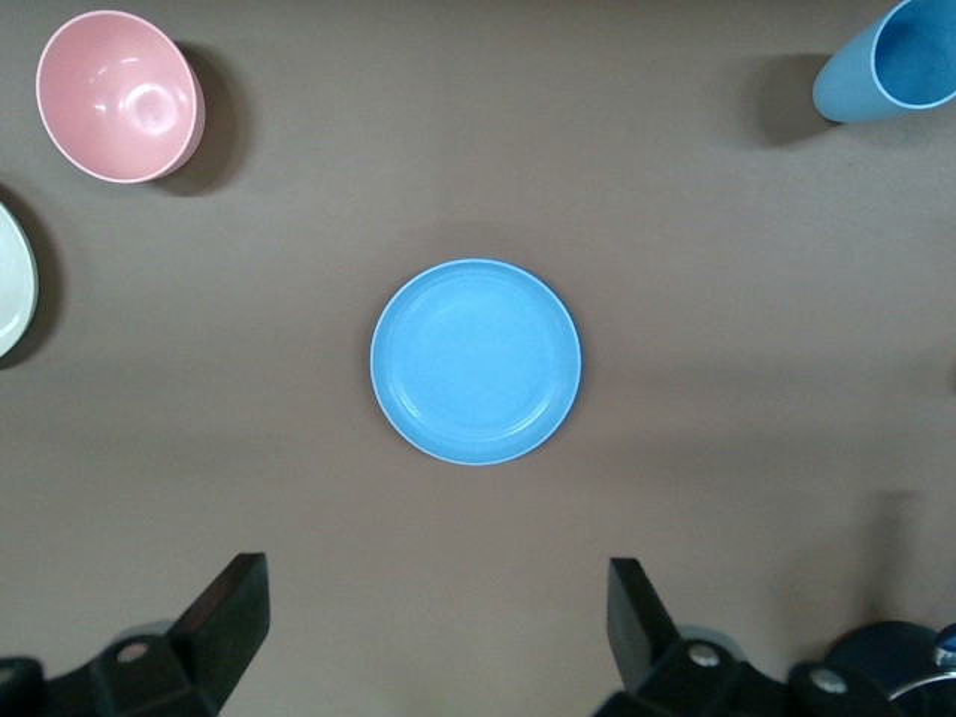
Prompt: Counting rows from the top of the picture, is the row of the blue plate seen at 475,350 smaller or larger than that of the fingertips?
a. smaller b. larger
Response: a.

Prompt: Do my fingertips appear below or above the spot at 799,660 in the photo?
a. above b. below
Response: a.

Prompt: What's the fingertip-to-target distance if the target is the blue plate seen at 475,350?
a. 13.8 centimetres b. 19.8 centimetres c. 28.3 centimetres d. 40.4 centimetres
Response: d.

